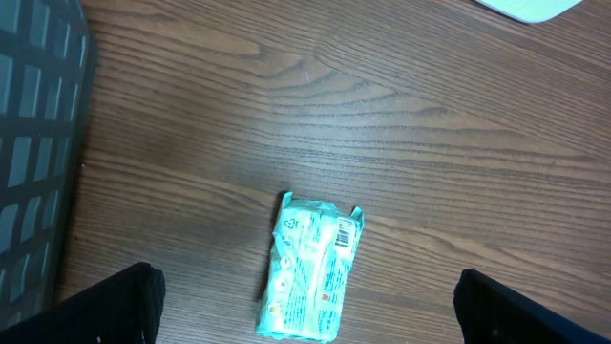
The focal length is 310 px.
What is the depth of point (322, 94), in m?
0.282
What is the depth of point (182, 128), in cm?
26.4
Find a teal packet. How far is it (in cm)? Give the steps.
Location: (317, 232)
Opposite edges: (271, 262), (347, 280)
Size in pixels = √((347 - 271)² + (280 - 262)²) = 78 px
Real size ≈ 6.8 cm
Distance from the camera = focal length × real size / size in pixels = 310 × 6.8 / 78 = 27.0 cm
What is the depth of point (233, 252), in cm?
28.0
